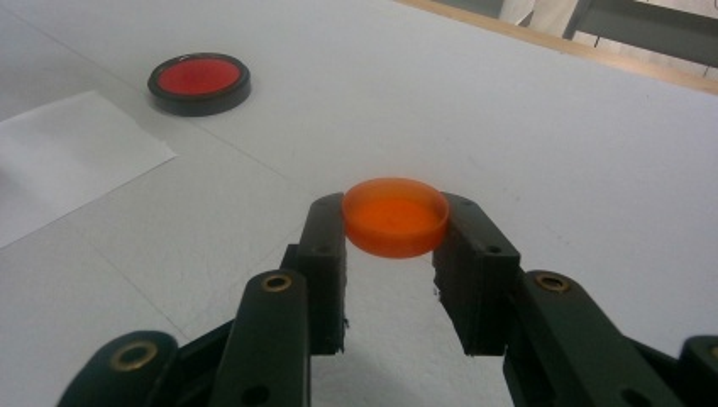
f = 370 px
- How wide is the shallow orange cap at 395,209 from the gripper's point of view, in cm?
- Roughly 2.6 cm
